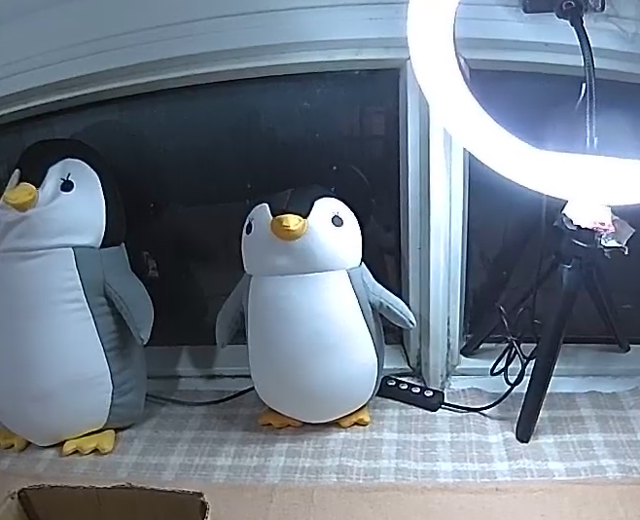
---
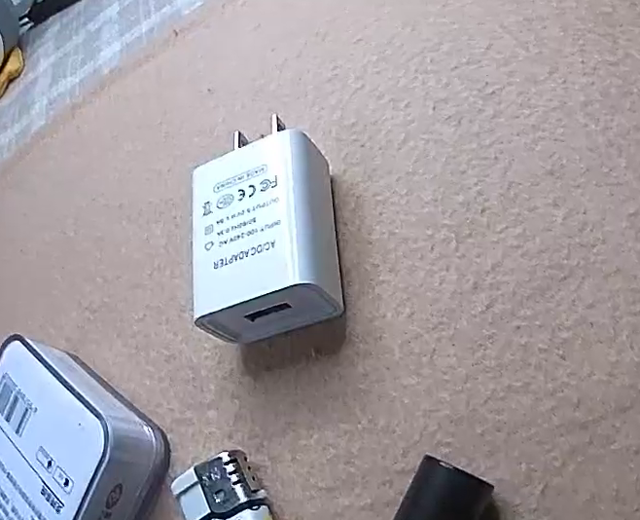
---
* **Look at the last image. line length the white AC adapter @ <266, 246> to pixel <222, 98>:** 9 cm
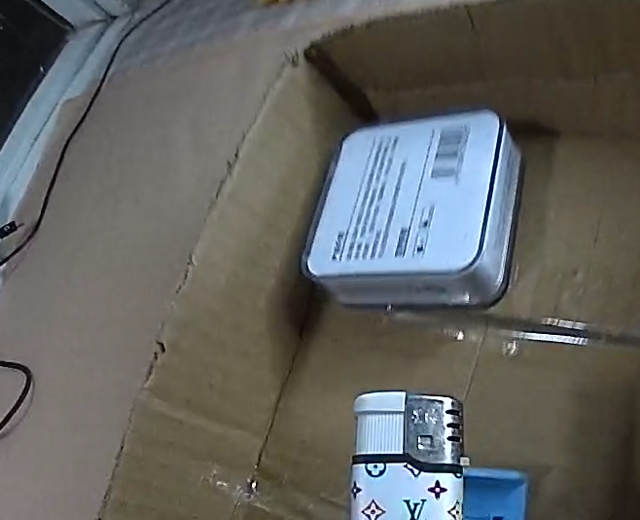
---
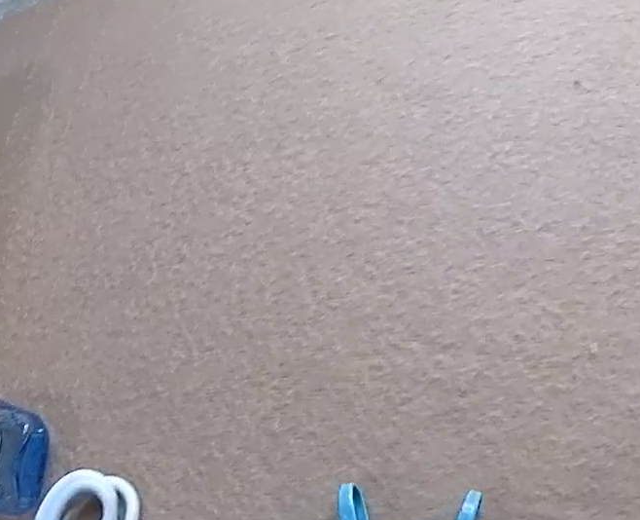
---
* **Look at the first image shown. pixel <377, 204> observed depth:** 60 cm
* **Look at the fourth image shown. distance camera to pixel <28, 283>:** 18 cm
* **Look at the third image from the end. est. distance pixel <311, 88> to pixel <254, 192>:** 6 cm
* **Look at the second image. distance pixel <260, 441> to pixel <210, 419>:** 2 cm
